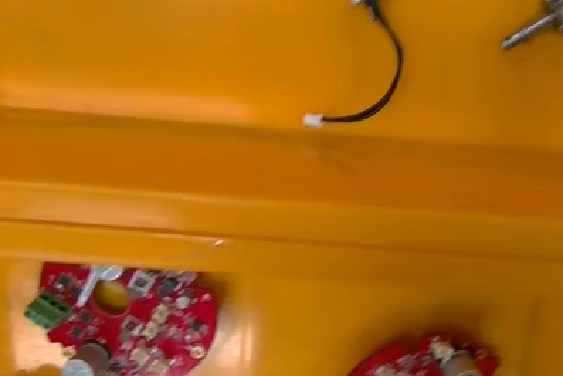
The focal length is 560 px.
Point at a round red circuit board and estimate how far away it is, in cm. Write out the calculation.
Position in the image: (163, 325)
Endpoints: (58, 323), (214, 334)
Apparent size = √((214 − 58)² + (334 − 323)²) = 156 px
Actual size ≈ 8.0 cm
Distance = focal length × actual size / apparent size = 560 × 8.0 / 156 = 28.7 cm
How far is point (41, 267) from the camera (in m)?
0.27
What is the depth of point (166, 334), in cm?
27.1
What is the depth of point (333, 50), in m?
0.24
